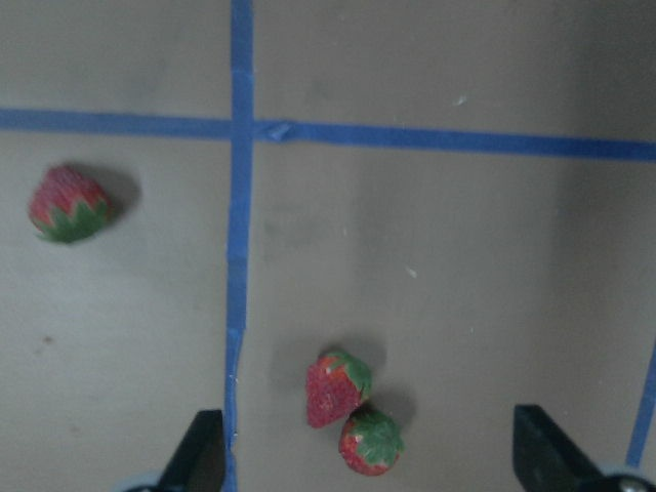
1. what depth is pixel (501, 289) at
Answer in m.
Approx. 0.252 meters.
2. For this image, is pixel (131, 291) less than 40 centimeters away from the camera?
Yes.
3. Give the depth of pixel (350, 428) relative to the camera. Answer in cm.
Approx. 24.6 centimeters.
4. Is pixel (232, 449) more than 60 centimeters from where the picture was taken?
No.
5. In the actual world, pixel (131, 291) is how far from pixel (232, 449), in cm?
Approx. 10.3 centimeters.
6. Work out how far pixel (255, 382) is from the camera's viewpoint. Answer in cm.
Approx. 25.3 centimeters.
